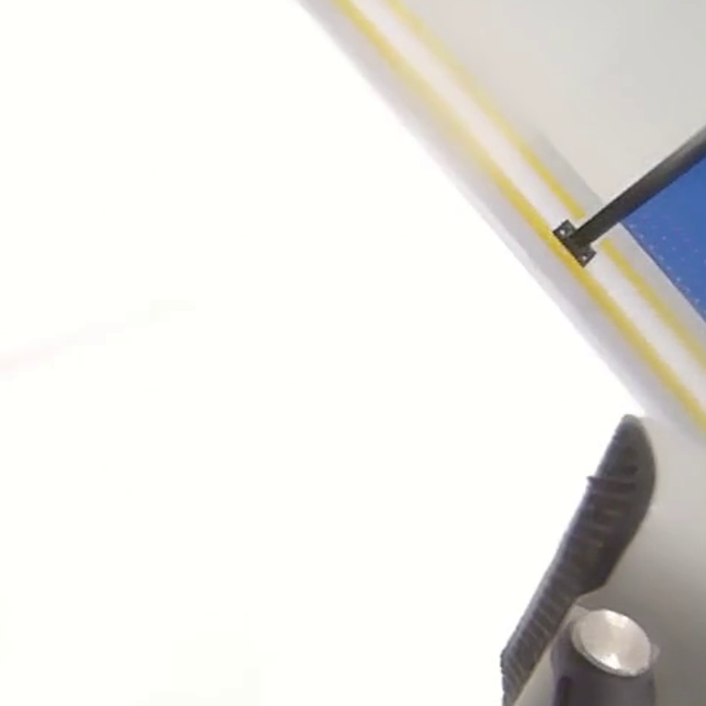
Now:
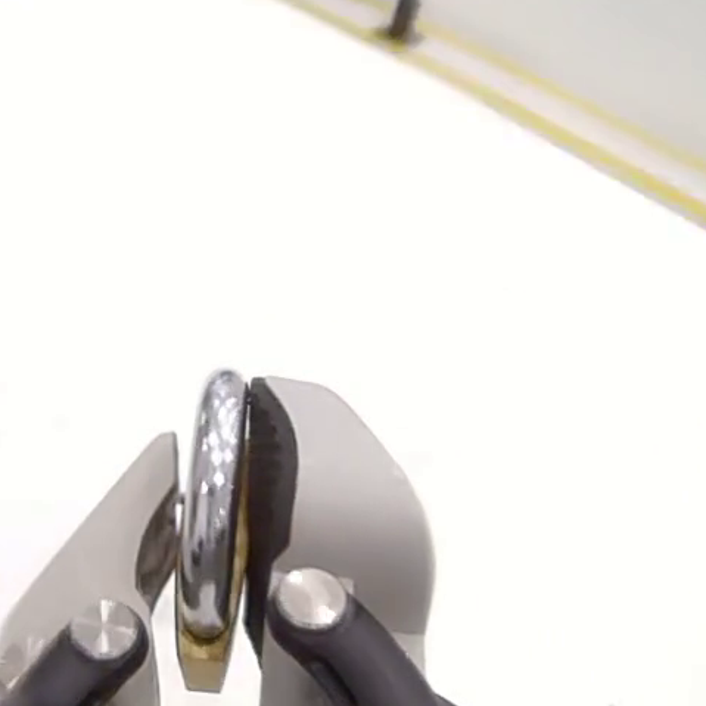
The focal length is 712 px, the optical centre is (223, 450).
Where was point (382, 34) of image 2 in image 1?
out of view
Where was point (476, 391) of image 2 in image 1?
[198, 268]
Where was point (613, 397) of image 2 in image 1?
[317, 298]
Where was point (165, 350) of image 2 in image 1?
out of view
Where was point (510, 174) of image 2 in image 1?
[287, 67]
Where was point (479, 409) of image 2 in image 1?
[196, 285]
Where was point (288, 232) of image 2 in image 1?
[49, 64]
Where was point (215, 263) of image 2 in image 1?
out of view
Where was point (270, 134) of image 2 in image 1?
out of view
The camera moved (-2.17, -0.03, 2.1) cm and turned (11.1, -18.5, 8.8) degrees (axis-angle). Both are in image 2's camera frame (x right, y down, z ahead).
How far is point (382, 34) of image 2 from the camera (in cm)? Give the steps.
Same point in image 1: out of view, so can't triangulate
Estimated depth ≈ 227.8 cm
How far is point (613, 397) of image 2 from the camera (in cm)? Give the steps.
Same point in image 1: (317, 298)
Lens distortion: too large to triangulate
Estimated depth ≈ 30.1 cm
